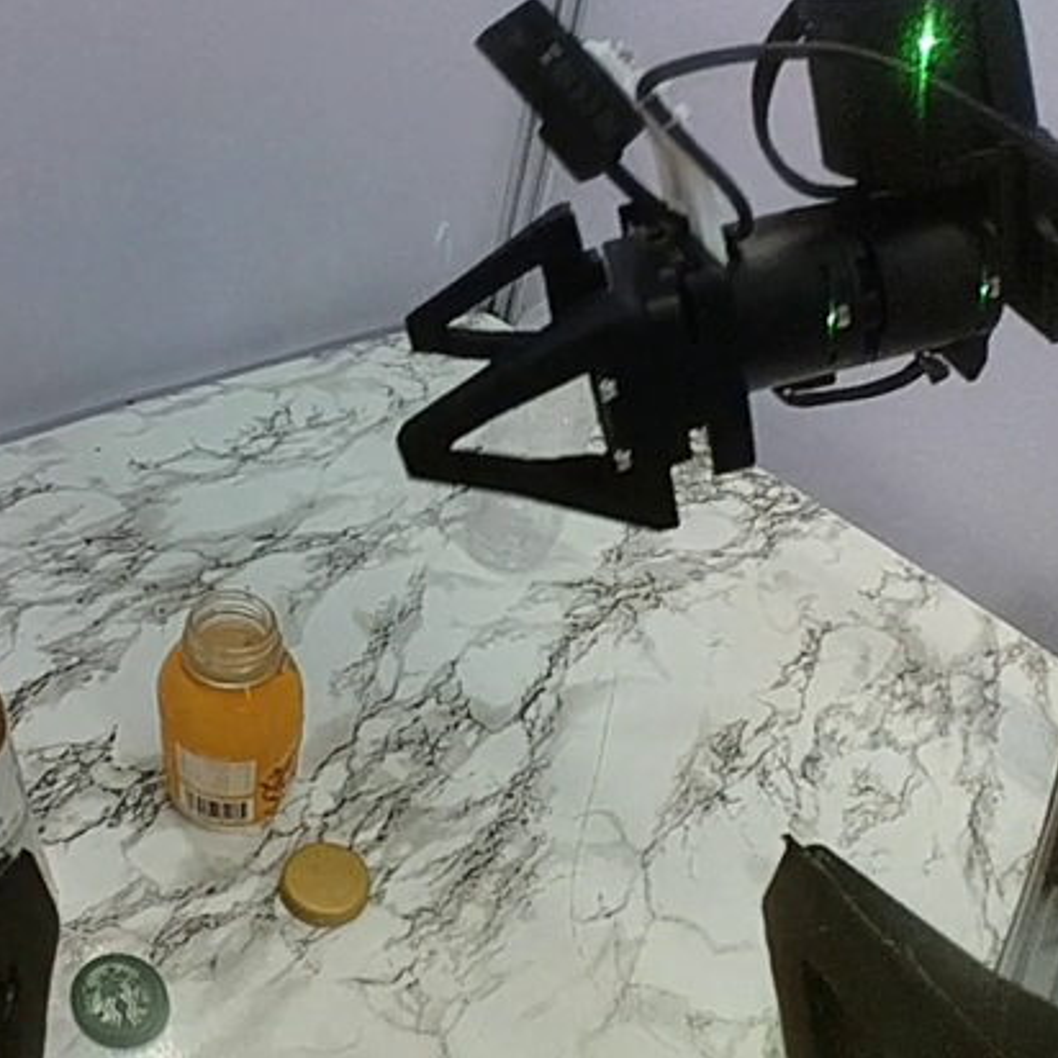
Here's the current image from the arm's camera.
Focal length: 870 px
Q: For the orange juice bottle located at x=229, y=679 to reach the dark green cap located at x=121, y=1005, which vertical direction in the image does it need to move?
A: Down
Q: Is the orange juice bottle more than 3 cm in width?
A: Yes
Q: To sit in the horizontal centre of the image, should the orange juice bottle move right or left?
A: Right
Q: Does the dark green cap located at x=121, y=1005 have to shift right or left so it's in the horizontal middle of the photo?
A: Right
